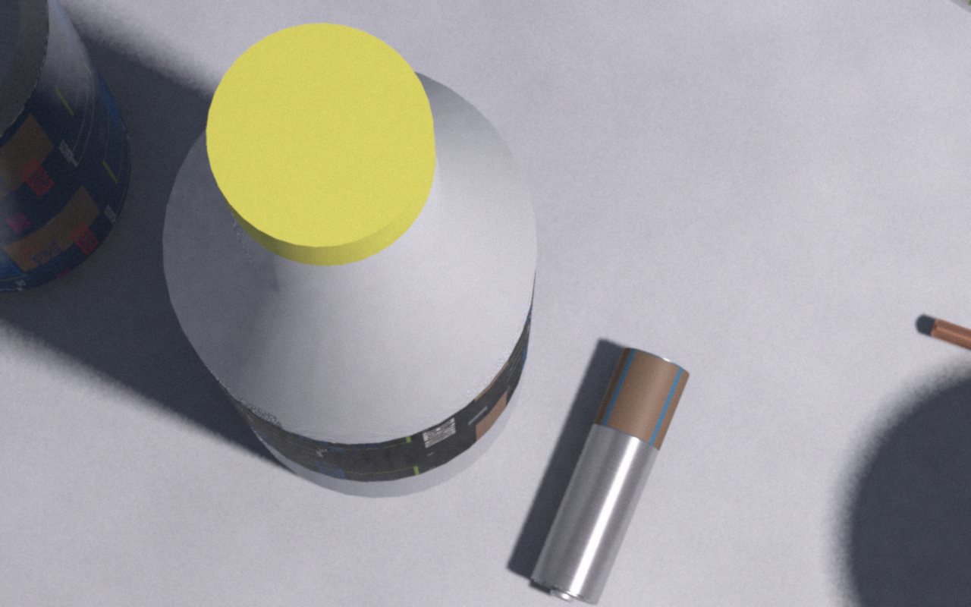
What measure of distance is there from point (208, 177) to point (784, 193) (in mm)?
193

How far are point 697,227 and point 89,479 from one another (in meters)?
0.133

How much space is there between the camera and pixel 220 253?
1.609 ft

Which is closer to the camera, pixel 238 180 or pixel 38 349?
pixel 238 180

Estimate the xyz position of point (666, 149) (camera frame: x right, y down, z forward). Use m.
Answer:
(0.037, -0.031, 0.663)

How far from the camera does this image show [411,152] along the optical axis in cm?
42.9

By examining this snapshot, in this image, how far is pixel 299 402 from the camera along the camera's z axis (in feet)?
1.674

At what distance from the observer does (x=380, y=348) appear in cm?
49.3

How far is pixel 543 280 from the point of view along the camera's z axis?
2.165 feet

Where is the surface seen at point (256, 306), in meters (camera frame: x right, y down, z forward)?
(-0.034, 0.001, 0.489)

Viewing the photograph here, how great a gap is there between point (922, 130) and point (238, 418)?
0.151 metres

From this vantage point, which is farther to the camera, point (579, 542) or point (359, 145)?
point (579, 542)

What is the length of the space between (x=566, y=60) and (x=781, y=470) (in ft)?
0.310

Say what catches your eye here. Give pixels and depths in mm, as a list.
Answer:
- bottle [354,262]: 448 mm

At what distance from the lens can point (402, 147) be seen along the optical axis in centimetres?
42.9

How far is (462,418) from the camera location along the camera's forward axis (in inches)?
21.83

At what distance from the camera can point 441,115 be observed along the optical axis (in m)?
0.502

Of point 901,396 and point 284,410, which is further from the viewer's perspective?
point 901,396
